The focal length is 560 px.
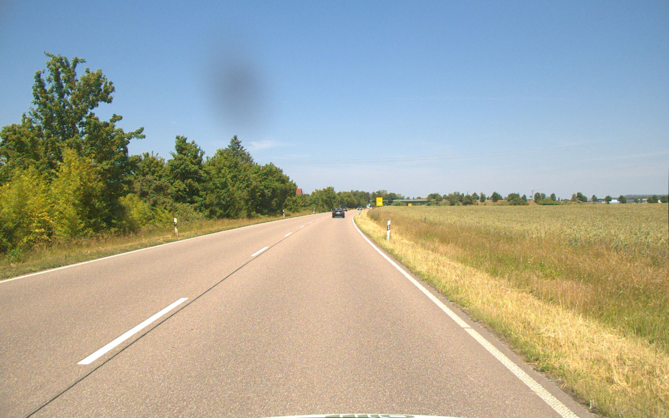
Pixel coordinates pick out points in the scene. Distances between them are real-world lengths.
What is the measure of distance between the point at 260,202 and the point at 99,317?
67909 mm

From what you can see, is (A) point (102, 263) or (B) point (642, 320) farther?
(A) point (102, 263)

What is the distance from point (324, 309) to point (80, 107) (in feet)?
76.9

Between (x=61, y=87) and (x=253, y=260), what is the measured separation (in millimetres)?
16890

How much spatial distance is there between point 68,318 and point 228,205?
49572 millimetres

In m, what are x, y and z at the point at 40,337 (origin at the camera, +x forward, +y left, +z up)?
(6.55, 3.49, -1.46)

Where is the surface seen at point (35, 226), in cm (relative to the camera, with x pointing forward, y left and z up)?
(2233, 1208, -78)

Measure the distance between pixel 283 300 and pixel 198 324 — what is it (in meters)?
2.18

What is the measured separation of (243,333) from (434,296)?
4.13 metres

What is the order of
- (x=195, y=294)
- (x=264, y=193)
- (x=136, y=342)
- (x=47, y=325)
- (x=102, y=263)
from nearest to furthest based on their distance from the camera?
(x=136, y=342) → (x=47, y=325) → (x=195, y=294) → (x=102, y=263) → (x=264, y=193)

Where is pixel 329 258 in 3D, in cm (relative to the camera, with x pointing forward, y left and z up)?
(1661, 30, -149)

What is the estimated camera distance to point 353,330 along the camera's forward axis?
7.14 m

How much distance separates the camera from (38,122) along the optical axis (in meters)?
27.2

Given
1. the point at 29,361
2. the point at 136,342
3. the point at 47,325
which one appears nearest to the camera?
the point at 29,361

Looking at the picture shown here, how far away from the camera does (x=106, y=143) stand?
86.1 feet

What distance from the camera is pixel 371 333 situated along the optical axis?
6.88 meters

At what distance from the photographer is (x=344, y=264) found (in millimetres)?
15014

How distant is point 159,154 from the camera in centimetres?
5260

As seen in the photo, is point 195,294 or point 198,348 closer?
point 198,348

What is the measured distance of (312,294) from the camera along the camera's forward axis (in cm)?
980

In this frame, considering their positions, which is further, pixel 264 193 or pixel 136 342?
pixel 264 193

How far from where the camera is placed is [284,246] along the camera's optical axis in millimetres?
21404

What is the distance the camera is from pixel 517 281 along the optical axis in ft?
41.5
